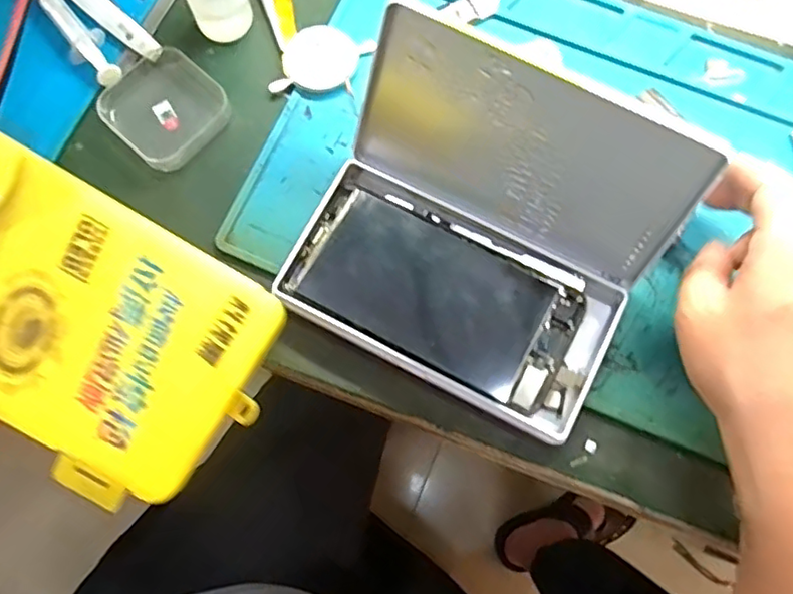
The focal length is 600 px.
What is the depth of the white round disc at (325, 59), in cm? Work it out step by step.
Edges: (282, 59), (359, 59)
Actual size ≈ 4.8 cm
Size in the image = 359 − 282 = 77 px
Depth = focal length × actual size ÷ size in the image = 600 × 4.8 ÷ 77 = 37.4 cm
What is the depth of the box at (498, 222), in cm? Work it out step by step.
Edges: (384, 13), (716, 181)
Actual size ≈ 19.4 cm
Size in the image = √((716 − 384)² + (181 − 13)²) = 372 px
Depth = focal length × actual size ÷ size in the image = 600 × 19.4 ÷ 372 = 31.3 cm
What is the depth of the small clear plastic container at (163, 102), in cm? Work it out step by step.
Edges: (125, 72), (205, 146)
Actual size ≈ 6.6 cm
Size in the image = √((205 − 125)² + (146 − 72)²) = 109 px
Depth = focal length × actual size ÷ size in the image = 600 × 6.6 ÷ 109 = 36.3 cm
